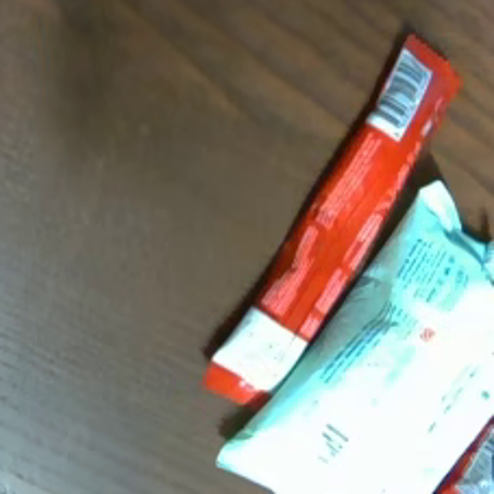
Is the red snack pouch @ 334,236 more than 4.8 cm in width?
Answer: No.
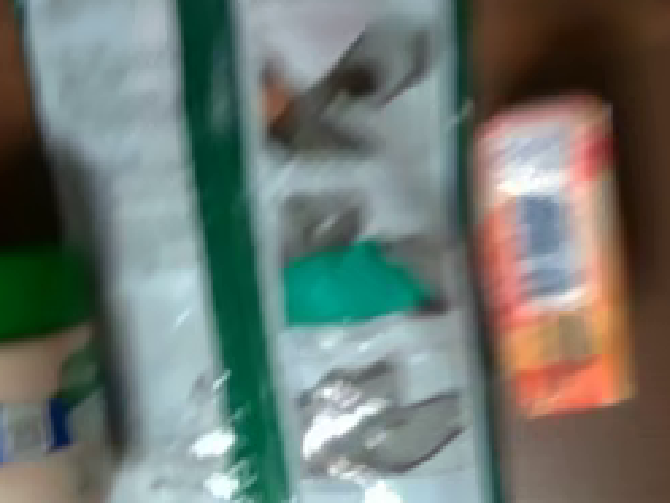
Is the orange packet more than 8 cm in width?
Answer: No.
